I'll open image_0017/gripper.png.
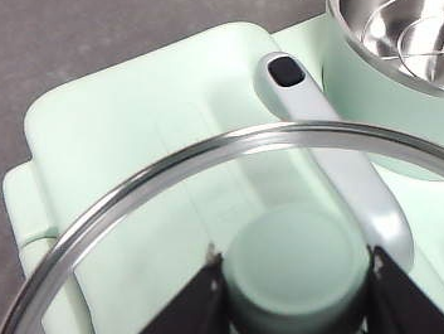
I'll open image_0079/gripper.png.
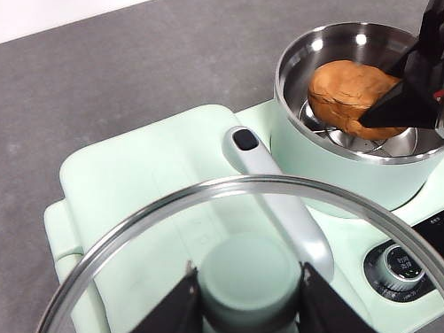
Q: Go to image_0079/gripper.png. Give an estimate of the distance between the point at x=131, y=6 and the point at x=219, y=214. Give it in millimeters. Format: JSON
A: {"value_mm": 446}
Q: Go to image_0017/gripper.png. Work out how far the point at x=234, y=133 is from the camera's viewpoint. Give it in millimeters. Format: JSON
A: {"value_mm": 178}
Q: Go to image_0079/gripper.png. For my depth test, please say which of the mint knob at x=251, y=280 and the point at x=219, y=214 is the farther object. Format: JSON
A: {"value": "point at x=219, y=214"}
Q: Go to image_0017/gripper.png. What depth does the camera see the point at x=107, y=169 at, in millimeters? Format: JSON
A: {"value_mm": 335}
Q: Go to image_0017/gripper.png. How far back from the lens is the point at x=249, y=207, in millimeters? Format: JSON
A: {"value_mm": 312}
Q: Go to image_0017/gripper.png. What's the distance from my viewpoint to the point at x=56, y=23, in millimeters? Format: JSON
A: {"value_mm": 519}
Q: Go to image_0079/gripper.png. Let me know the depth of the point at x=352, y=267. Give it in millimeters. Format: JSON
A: {"value_mm": 319}
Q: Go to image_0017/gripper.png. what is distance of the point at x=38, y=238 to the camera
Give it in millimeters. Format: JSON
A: {"value_mm": 332}
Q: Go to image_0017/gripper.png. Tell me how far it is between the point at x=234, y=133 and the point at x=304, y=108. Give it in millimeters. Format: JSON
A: {"value_mm": 125}
